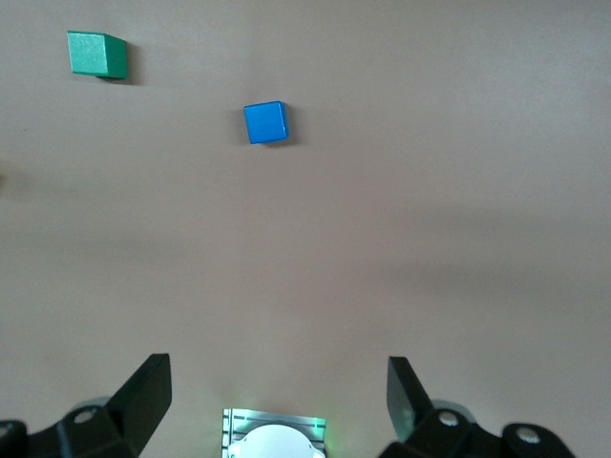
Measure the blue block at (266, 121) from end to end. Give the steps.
True size ≈ 5.3 cm
Edges: (246, 126), (285, 118)
Size in pixels = √((285 - 246)² + (126 - 118)²) = 40 px
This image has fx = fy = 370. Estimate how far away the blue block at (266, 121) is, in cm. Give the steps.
Distance from the camera = focal length · true size / size in pixels = 370 · 5.3 / 40 = 49.0 cm
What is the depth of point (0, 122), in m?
0.547
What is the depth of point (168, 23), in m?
0.498
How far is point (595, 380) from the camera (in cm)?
64.4
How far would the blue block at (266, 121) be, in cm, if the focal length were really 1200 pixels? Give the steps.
Distance from the camera = focal length · true size / size in pixels = 1200 · 5.3 / 40 = 159.0 cm
